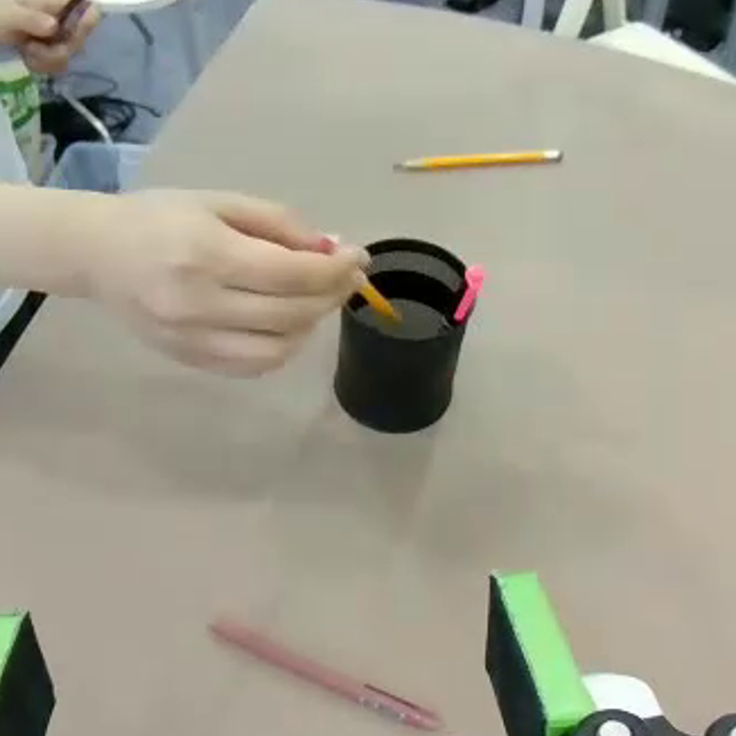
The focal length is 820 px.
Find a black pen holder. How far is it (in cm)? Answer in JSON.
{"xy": [402, 344], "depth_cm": 46.6}
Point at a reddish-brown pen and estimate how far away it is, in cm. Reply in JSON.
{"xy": [328, 676], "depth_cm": 44.2}
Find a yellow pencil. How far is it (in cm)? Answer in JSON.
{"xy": [477, 161], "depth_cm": 69.5}
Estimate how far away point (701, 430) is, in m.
0.524
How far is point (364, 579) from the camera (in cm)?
48.0
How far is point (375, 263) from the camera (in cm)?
50.7
